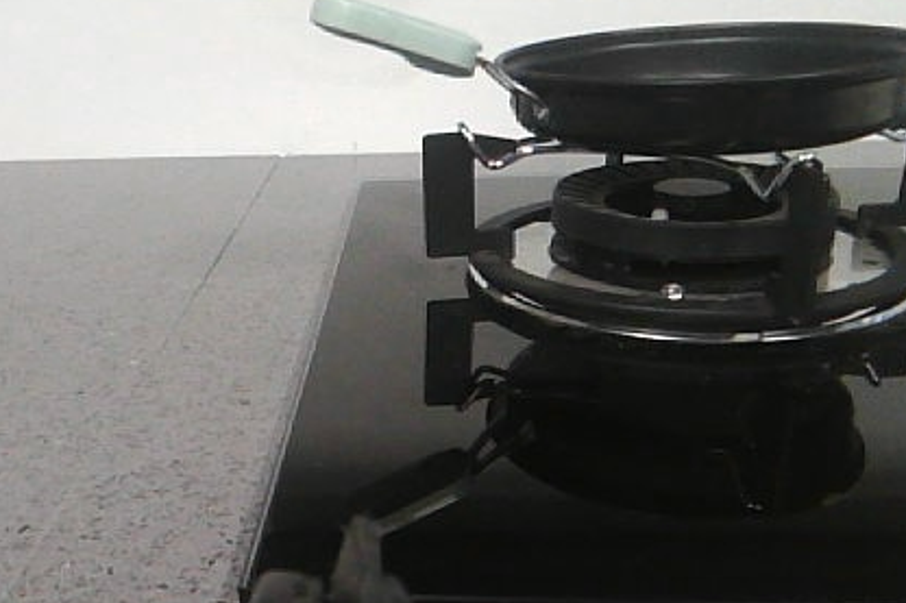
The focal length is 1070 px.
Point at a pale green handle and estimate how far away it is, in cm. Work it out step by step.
Pixel: (434, 46)
Edges: (312, 4), (479, 63)
Size in the image = sqrt((479 - 312)^2 + (63 - 4)^2) = 177 px
Physical size: about 6.4 cm
Distance from the camera = focal length * physical size / size in the image = 1070 * 6.4 / 177 = 38.7 cm
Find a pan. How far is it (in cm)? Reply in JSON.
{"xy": [802, 83], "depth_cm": 35.0}
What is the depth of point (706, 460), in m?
0.30
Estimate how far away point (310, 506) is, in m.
0.29
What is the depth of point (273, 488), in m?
0.30
